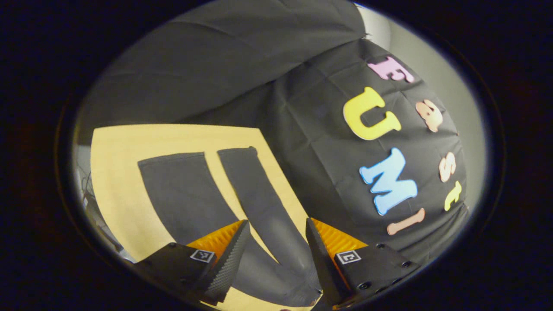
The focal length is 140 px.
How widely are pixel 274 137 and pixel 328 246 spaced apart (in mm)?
883

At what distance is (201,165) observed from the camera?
436 mm

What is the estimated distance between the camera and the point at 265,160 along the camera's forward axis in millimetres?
736

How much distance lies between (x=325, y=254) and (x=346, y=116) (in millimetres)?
824

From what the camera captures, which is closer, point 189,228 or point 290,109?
point 189,228

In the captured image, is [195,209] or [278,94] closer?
[195,209]

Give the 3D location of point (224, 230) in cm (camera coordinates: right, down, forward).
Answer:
(-5.0, 7.7, 10.7)

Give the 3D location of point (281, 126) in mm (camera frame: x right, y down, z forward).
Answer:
(25, -243, 900)

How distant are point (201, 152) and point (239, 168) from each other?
0.588ft

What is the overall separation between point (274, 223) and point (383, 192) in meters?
0.660

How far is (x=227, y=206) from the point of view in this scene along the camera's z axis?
43.3 centimetres

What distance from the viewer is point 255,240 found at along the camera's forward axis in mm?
432

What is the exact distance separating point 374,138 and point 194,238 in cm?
95.4

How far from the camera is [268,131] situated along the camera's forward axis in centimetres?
95.0

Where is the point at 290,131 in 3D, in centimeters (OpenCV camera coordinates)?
(8.6, -20.3, 87.0)

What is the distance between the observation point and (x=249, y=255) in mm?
373

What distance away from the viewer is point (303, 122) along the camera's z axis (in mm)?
834

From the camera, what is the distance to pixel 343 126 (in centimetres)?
72.6

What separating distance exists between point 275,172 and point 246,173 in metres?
0.213

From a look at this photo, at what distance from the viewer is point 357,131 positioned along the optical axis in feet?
2.262

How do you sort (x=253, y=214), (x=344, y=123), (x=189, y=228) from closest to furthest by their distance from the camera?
(x=189, y=228)
(x=253, y=214)
(x=344, y=123)

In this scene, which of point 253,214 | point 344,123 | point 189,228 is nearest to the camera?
point 189,228

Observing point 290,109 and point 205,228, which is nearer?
point 205,228
